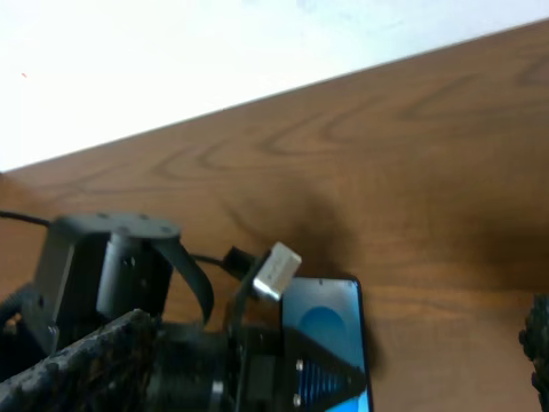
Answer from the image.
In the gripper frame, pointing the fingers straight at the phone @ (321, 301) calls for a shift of 0.8 centimeters to the left and 14.9 centimeters down.
